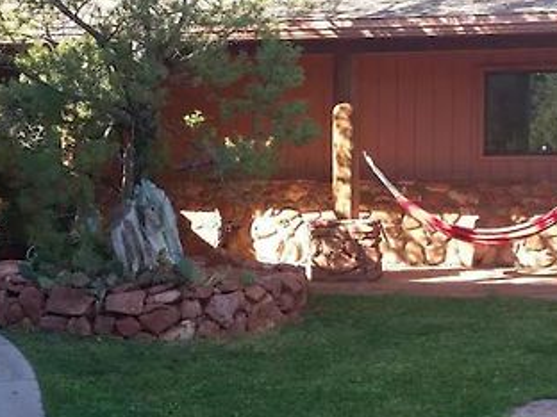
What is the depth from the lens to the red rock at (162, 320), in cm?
644.5
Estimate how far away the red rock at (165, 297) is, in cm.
650.8
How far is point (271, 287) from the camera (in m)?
7.039
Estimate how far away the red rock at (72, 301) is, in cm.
655.1
